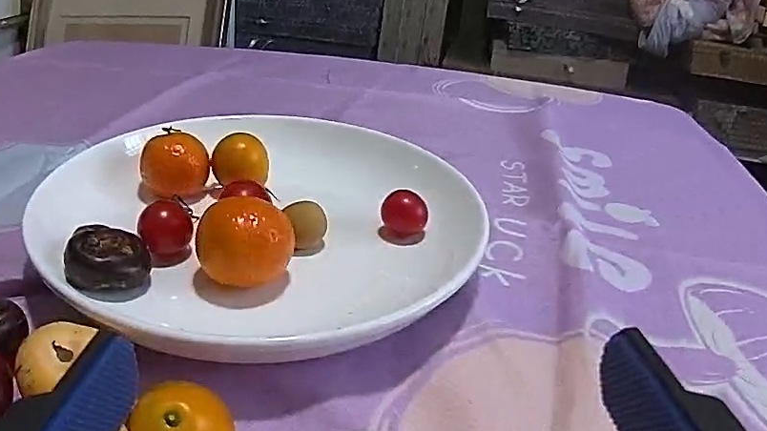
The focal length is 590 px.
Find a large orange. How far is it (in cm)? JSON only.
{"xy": [245, 241], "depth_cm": 25.8}
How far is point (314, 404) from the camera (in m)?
0.224
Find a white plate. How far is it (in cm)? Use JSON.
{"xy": [352, 294], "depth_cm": 28.7}
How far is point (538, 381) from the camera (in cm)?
24.4
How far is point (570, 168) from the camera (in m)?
0.480
